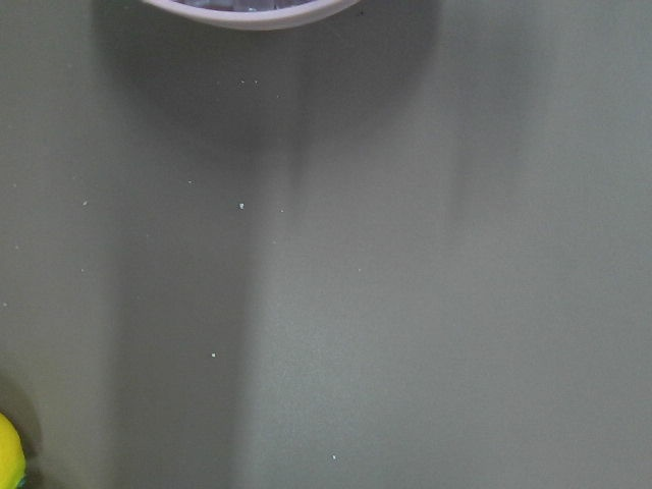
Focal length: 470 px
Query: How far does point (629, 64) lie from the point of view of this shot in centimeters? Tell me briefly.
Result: 27.6cm from the camera.
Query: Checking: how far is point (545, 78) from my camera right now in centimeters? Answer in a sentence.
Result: Point (545, 78) sits about 27.9cm away.
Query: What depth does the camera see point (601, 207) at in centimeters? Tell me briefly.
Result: About 28.8cm.
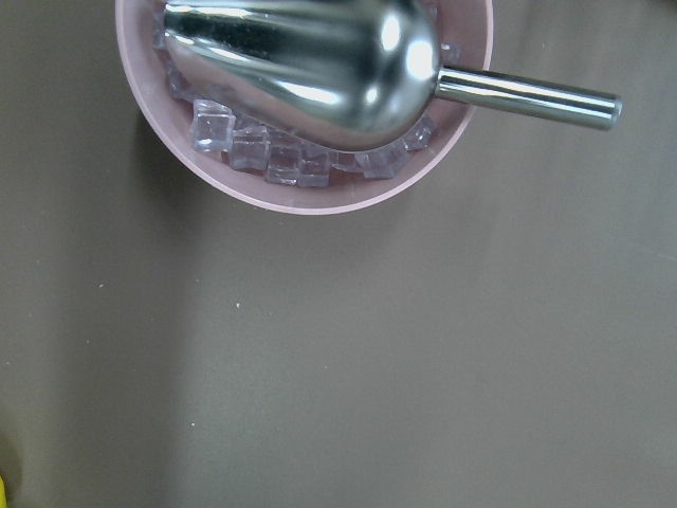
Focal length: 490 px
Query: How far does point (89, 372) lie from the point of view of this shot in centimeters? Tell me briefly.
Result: 36.0cm from the camera.
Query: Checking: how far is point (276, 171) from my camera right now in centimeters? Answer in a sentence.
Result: Point (276, 171) sits about 31.1cm away.
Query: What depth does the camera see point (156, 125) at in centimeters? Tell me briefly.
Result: About 25.4cm.
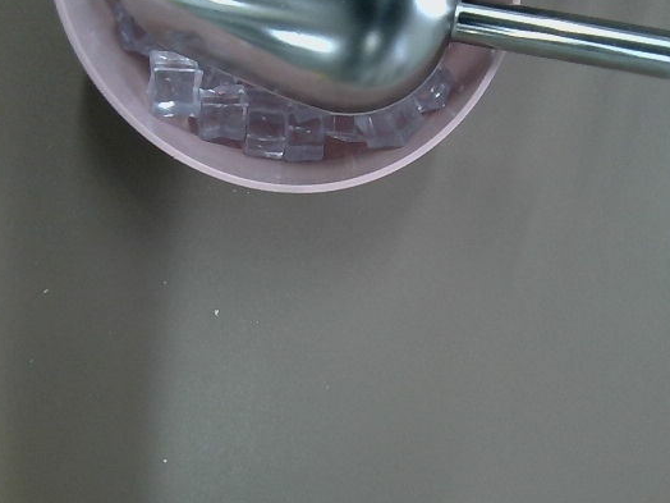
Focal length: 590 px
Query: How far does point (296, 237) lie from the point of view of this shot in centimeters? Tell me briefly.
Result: 36.0cm from the camera.
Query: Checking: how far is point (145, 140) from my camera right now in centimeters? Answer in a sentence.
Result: Point (145, 140) sits about 34.6cm away.
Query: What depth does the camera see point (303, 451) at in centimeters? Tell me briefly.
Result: About 37.6cm.
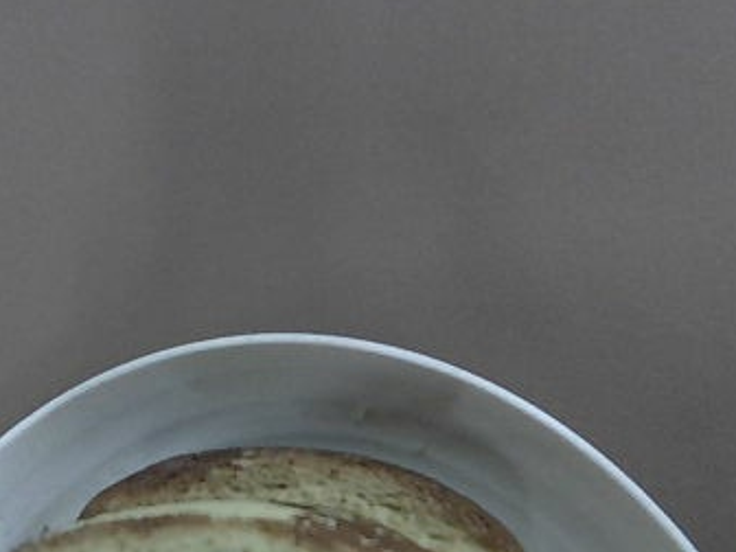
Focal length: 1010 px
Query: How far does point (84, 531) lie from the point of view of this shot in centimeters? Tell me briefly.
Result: 19.3cm from the camera.
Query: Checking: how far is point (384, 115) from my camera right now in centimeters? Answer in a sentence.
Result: Point (384, 115) sits about 23.9cm away.
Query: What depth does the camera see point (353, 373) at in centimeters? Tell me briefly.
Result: About 20.5cm.
